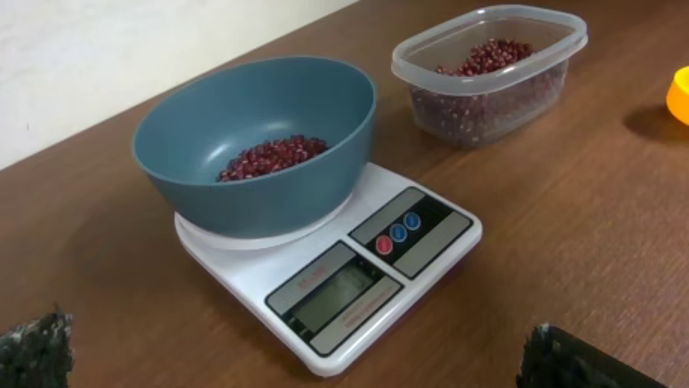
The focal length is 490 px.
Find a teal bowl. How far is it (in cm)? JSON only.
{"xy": [268, 100], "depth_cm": 41.0}
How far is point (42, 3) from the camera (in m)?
0.541
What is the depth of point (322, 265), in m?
0.316
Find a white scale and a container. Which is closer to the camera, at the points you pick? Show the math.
White scale: pixel (328, 280), depth ≈ 30.6 cm
Container: pixel (470, 109), depth ≈ 39.0 cm
Comparison: 30.6 < 39.0
Closer: white scale
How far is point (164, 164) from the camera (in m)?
0.357
